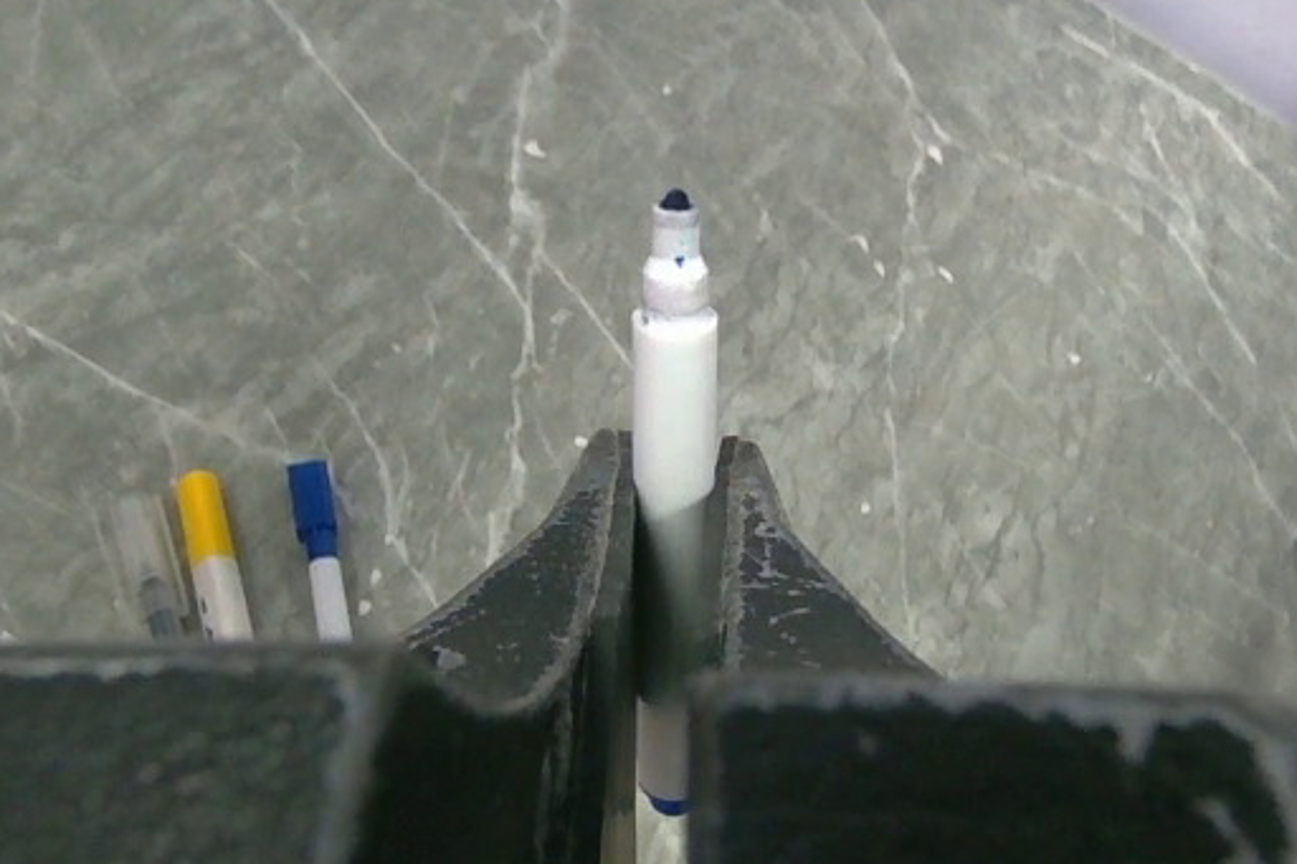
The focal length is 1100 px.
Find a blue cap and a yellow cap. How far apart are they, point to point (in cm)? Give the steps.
Blue cap: pixel (310, 472), depth ≈ 34.9 cm
Yellow cap: pixel (206, 530), depth ≈ 33.3 cm
Difference in the image plane ≈ 3.1 cm
Depth difference = 34.9 - 33.3 = 1.6 cm
Total distance = √(difference in the image plane² + depth difference²) = √(3.1² + 1.6²) = 3.5 cm
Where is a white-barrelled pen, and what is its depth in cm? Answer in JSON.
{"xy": [675, 320], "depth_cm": 10.9}
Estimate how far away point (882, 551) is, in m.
0.403
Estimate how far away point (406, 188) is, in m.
0.439
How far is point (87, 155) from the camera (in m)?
0.408
